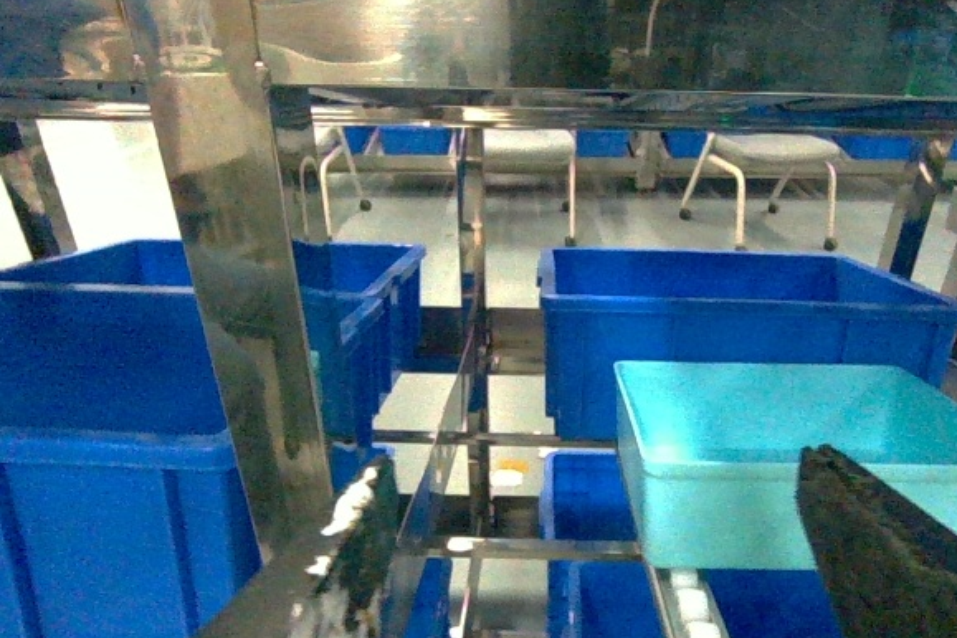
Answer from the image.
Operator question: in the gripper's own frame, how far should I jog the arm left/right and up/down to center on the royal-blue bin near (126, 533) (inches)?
9.8 left and 9.1 down
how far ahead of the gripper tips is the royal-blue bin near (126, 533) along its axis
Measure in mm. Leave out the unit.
198
